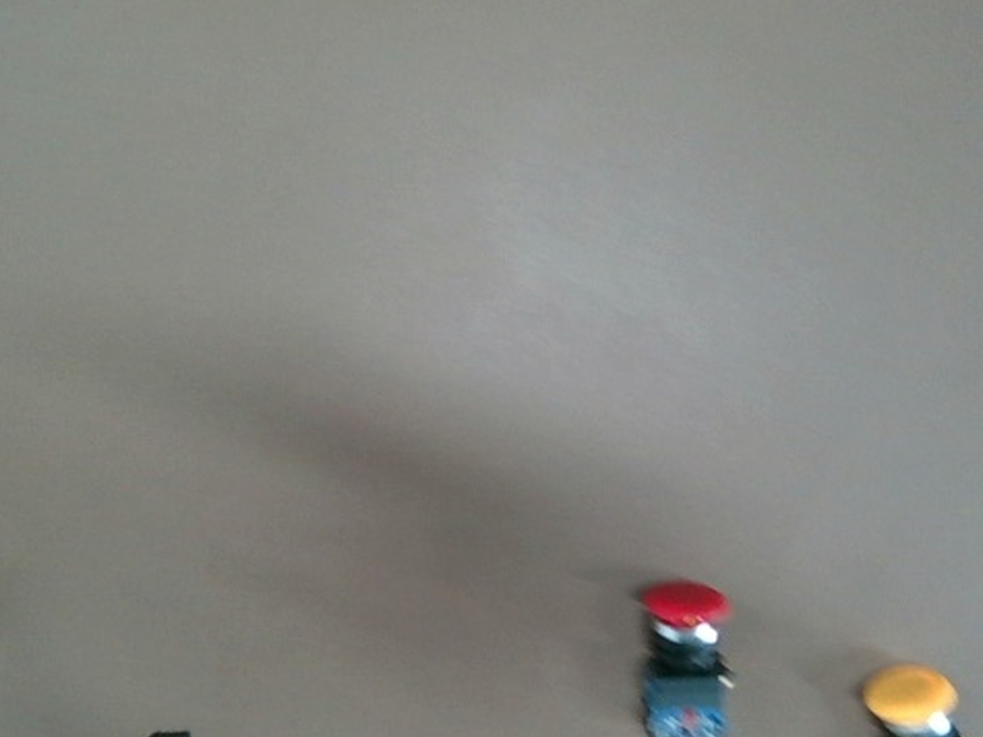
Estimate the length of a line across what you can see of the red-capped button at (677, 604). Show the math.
Real span ≈ 4.0 cm
Edge pixels: (642, 604), (729, 604)
Span in pixels = 729 - 642 = 87 px
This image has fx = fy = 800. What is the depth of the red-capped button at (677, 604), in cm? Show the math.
Depth = focal length · real span / span in pixels = 800 · 4.0 / 87 = 36.8 cm
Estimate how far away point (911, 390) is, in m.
0.378
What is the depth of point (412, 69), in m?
0.361
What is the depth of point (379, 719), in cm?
41.3
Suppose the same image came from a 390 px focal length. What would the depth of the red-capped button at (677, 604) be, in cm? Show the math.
Depth = focal length · real span / span in pixels = 390 · 4.0 / 87 = 17.9 cm
